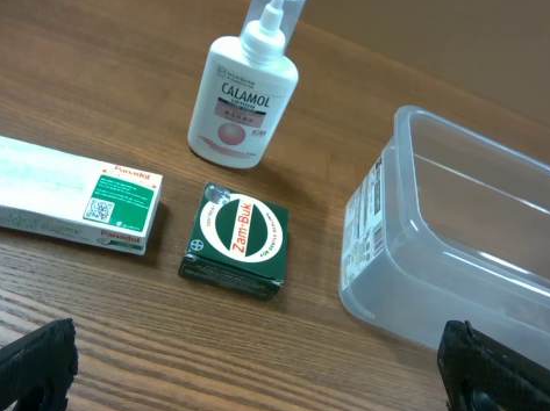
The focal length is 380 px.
Compared with 3 centimetres, is the small green Zam-Buk box seen at x=237, y=247 narrower?
a) Yes b) No
b) No
In camera-relative terms, what left/right, up/down and forward/back movement carries the white-and-green carton seen at x=7, y=182 to the position of the small green Zam-Buk box seen at x=237, y=247?
a) 12.7 centimetres right; 3.9 centimetres up; 2.4 centimetres forward b) 12.7 centimetres left; 3.9 centimetres down; 2.4 centimetres forward c) 12.7 centimetres right; 3.9 centimetres down; 2.4 centimetres forward d) 12.7 centimetres left; 3.9 centimetres up; 2.4 centimetres forward
c) 12.7 centimetres right; 3.9 centimetres down; 2.4 centimetres forward
Across the image, toward the small green Zam-Buk box seen at x=237, y=247, which way does the container seen at x=487, y=242 need to go? Left or right?
a) left b) right
a) left
Moving the white-and-green carton seen at x=7, y=182 toward the Calamol bottle: is that a move to the left or to the right in this view?
a) right b) left
a) right
